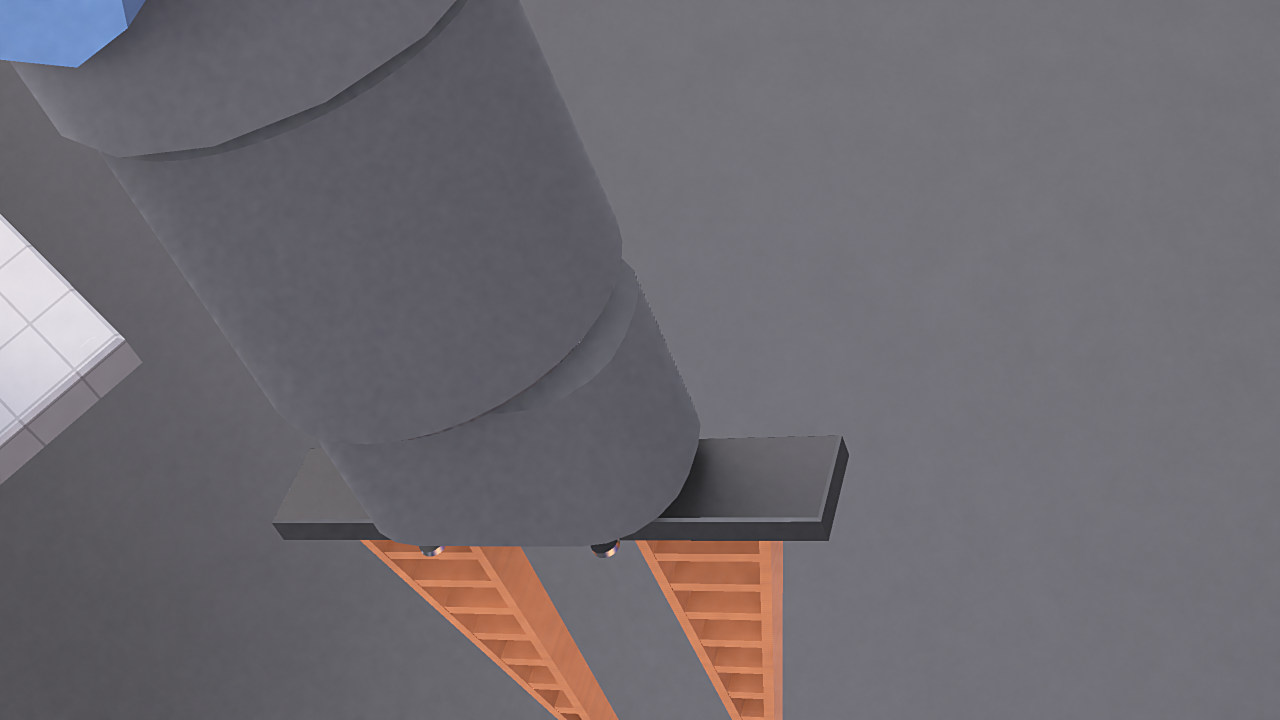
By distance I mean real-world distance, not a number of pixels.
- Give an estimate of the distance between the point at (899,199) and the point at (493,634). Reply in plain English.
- The point at (899,199) and the point at (493,634) sit about 4.5 feet from each other.
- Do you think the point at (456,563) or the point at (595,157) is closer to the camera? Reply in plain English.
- The nearer to the camera, of the point at (456,563) and the point at (595,157), is the point at (456,563).
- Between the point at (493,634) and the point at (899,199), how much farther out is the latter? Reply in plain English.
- The distance from the camera to the point at (899,199) minus the distance to the point at (493,634) comes out to 4.4 feet.
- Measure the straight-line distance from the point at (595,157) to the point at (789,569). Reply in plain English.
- In the real scene, the point at (595,157) and the point at (789,569) are separated by 1.5 feet, point to point.
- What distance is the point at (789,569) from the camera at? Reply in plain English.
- The photo places the point at (789,569) at a depth of 5.0 feet.
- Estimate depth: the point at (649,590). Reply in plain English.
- Along the camera's viewing axis, the point at (649,590) is 5.0 feet out.
